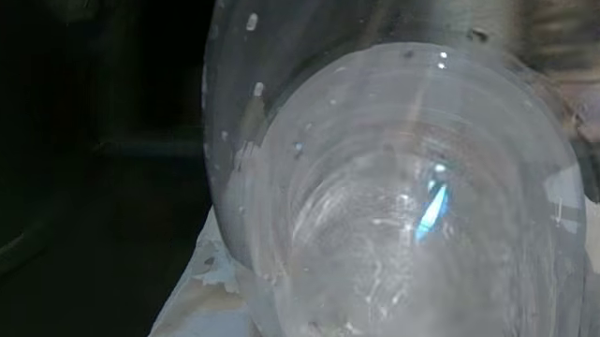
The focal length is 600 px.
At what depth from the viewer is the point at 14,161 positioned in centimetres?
22.1

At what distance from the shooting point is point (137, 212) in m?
0.254

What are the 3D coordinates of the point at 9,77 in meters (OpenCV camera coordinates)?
(-0.094, -0.029, 0.210)

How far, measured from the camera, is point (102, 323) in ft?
0.785

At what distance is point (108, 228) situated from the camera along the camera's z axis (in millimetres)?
253

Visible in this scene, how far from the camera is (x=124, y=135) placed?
0.200 m

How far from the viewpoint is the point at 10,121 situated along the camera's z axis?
214mm

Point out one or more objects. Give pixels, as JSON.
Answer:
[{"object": "bottle", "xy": [408, 216]}]

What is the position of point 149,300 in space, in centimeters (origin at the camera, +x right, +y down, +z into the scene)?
(-5.9, 5.2, 24.1)

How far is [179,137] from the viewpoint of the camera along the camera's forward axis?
0.212 meters

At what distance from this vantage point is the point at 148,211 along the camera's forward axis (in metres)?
0.254
